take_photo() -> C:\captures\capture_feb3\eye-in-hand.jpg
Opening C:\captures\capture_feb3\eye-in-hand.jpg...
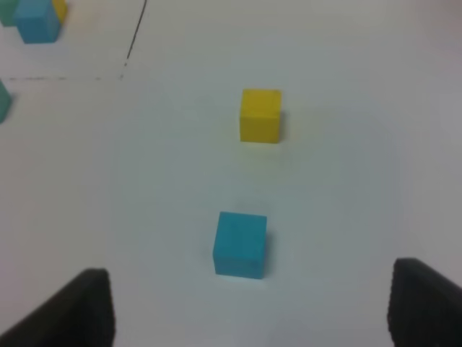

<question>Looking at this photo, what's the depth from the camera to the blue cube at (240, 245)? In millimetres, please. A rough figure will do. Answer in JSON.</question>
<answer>{"result_mm": 341}</answer>
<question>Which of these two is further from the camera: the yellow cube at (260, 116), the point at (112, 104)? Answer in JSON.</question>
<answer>{"result": "point at (112, 104)"}</answer>
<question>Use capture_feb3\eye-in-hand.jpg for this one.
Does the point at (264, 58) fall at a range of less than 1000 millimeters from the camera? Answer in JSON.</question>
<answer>{"result": true}</answer>
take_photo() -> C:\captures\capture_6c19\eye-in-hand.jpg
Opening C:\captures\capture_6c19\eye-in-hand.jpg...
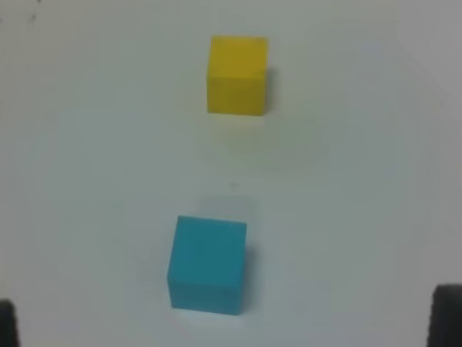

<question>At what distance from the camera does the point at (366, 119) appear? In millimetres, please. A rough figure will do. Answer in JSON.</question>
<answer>{"result_mm": 457}</answer>
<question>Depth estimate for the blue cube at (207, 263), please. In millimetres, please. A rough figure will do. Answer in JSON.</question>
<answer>{"result_mm": 342}</answer>
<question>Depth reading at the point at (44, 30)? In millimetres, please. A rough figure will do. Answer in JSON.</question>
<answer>{"result_mm": 506}</answer>
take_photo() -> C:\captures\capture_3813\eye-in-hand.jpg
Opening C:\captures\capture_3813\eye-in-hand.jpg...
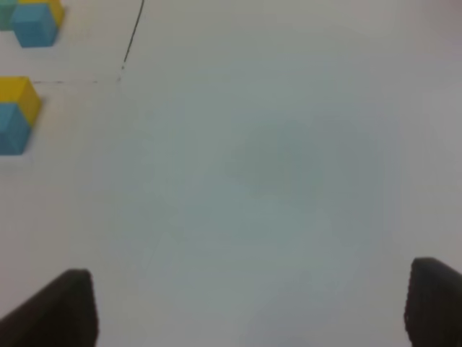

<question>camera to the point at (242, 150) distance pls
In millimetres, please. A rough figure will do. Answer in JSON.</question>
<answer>{"result_mm": 381}</answer>
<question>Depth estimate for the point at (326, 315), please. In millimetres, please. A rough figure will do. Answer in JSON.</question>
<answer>{"result_mm": 291}</answer>
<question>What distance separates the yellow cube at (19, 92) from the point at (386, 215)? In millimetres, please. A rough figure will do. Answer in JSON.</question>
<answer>{"result_mm": 331}</answer>
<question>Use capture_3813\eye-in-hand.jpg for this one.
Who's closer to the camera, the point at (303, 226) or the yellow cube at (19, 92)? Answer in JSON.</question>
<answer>{"result": "point at (303, 226)"}</answer>
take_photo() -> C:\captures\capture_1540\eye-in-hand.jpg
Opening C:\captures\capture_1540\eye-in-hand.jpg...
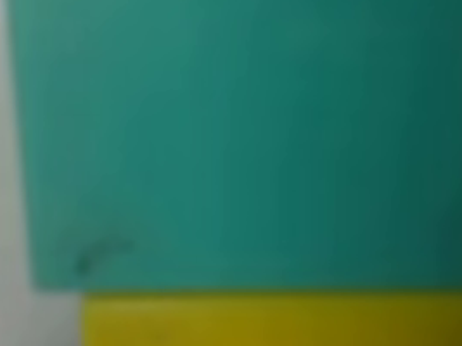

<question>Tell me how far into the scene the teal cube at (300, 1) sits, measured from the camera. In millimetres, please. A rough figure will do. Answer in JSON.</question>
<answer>{"result_mm": 73}</answer>
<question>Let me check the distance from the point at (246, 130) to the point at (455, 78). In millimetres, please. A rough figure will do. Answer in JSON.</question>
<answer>{"result_mm": 16}</answer>
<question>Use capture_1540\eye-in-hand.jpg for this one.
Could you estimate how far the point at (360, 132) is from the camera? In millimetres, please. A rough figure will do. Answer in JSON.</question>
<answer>{"result_mm": 76}</answer>
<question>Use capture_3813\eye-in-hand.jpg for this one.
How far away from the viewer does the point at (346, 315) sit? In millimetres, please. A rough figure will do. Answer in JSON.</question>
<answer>{"result_mm": 291}</answer>
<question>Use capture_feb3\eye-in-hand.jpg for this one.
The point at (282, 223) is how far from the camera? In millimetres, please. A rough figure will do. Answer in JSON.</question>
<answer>{"result_mm": 395}</answer>
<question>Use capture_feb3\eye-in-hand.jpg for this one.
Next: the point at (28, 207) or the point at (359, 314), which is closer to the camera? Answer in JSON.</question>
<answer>{"result": "point at (359, 314)"}</answer>
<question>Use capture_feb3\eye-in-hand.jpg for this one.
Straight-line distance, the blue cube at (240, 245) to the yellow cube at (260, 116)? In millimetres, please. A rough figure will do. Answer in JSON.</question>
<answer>{"result_mm": 145}</answer>
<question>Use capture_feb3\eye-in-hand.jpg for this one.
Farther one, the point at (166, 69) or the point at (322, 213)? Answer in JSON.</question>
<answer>{"result": "point at (166, 69)"}</answer>
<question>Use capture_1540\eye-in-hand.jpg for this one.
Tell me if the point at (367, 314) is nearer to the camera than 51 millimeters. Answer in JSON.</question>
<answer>{"result": false}</answer>
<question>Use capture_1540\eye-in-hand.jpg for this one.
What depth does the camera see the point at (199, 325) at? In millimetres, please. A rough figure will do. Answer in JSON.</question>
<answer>{"result_mm": 82}</answer>
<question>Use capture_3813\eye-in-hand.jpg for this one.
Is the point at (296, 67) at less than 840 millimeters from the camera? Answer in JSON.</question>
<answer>{"result": true}</answer>
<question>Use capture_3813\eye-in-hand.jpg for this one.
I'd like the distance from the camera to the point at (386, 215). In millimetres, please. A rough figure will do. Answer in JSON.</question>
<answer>{"result_mm": 335}</answer>
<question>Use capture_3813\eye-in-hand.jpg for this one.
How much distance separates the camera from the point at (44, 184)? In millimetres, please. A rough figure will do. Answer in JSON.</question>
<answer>{"result_mm": 365}</answer>
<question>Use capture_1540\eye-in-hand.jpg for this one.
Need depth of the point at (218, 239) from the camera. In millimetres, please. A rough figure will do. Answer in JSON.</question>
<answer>{"result_mm": 80}</answer>
